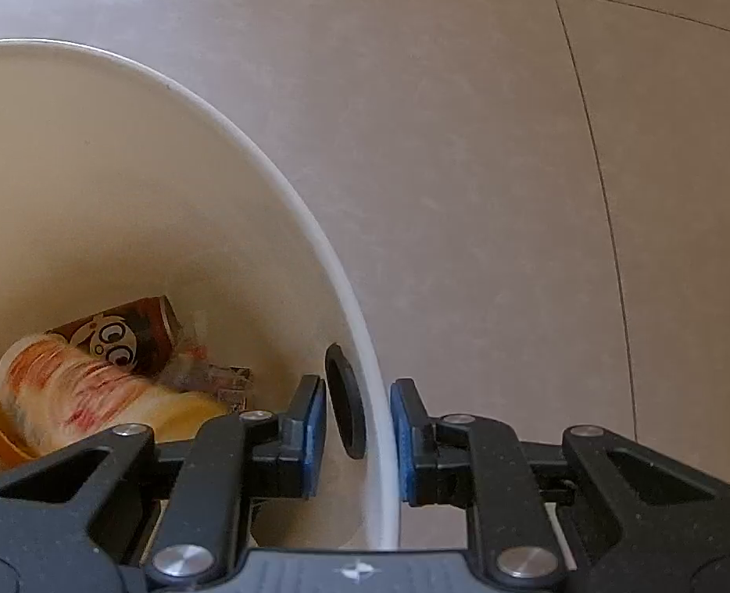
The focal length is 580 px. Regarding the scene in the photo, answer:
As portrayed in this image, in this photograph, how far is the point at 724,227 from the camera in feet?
1.617

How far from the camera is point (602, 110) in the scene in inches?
19.57

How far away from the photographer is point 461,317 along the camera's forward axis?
433 mm

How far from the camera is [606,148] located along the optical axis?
488 millimetres

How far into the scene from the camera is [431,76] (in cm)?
47.5

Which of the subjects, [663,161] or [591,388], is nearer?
[591,388]

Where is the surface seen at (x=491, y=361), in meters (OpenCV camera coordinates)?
(0.095, 0.050, 0.429)

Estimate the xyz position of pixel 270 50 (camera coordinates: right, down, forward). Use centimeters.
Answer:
(-8.1, -21.1, 45.9)

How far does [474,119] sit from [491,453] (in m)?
0.433

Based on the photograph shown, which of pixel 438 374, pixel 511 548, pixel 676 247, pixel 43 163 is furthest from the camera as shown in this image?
pixel 676 247

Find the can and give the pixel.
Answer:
(118, 332)

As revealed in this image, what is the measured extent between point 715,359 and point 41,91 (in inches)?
21.22

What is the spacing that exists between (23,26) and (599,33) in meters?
0.578

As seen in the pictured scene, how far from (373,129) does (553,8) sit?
0.253 meters

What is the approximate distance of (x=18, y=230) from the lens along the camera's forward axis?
0.201 metres

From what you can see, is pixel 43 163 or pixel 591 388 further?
pixel 591 388

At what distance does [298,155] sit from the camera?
441 millimetres

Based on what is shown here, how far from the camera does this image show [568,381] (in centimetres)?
43.5

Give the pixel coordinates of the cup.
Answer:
(88, 393)
